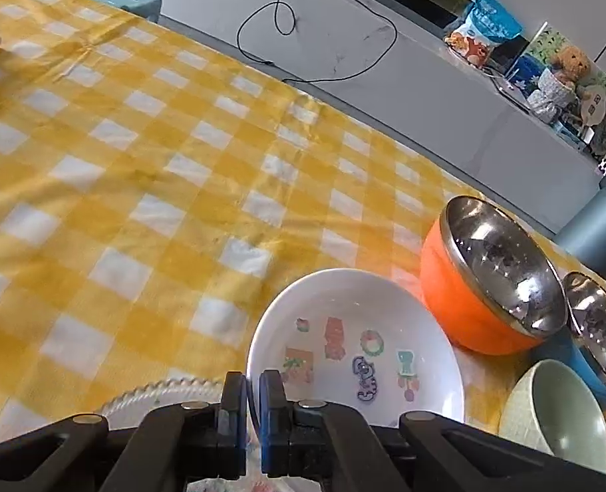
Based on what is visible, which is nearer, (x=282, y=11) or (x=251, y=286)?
(x=251, y=286)

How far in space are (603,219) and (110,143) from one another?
1577 millimetres

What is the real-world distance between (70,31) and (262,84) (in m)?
0.20

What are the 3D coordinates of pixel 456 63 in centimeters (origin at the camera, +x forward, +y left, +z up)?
(140.5, -47.9, 55.9)

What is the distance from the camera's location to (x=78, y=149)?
11.86 inches

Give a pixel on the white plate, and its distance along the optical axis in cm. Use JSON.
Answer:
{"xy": [356, 347], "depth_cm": 19.2}

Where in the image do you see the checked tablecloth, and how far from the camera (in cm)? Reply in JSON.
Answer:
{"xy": [56, 194], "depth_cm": 26.9}

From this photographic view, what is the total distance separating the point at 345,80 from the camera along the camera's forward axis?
145.2 cm

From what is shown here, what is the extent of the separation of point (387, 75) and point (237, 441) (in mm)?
1464

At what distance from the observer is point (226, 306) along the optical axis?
0.28m

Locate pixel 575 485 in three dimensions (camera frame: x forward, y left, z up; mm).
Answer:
(65, -45, -38)

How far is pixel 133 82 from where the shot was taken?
382 mm

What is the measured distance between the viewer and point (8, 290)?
0.21 meters

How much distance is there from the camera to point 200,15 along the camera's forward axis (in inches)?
53.55

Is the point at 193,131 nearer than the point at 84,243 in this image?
No

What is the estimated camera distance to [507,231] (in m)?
0.36

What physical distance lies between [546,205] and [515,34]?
23.69 inches

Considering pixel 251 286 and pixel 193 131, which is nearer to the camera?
pixel 251 286

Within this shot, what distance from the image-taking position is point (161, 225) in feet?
0.96
